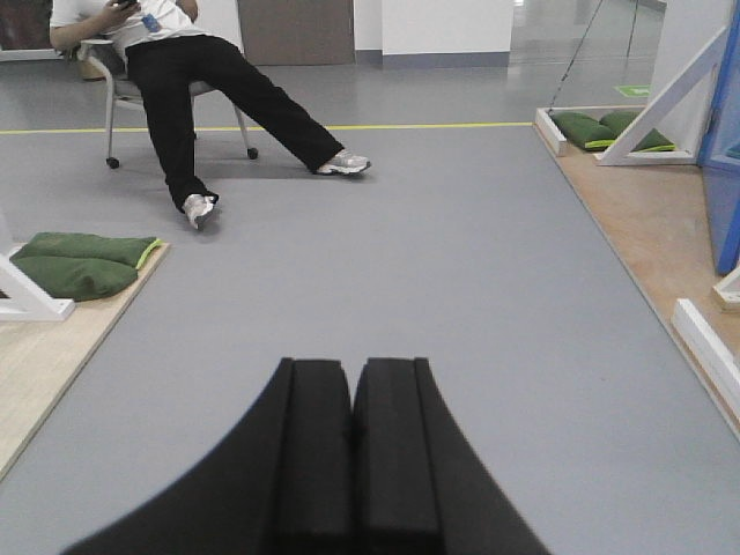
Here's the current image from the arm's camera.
From the camera's point of view, is point (674, 155) or point (271, 413) farther away?
point (674, 155)

Between point (485, 422) and point (453, 52), how far is it? Answer in feet.
11.6

What's the depth to point (200, 175)? Answer in feet.
8.7

Relative to point (485, 422), how far back does point (435, 326) sit? Answer in feet.
1.0

Which is farther from the spot the photo was taken from, point (68, 216) or point (453, 52)?
point (453, 52)

Length of the straight line joining point (674, 155) and point (271, 413)? Answer in feet.
9.0

